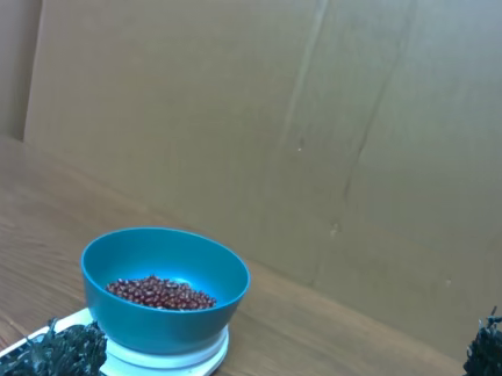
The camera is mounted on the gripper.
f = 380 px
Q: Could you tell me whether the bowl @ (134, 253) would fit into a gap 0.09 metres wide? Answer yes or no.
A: no
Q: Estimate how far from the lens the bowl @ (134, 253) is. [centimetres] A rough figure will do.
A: approx. 44 centimetres
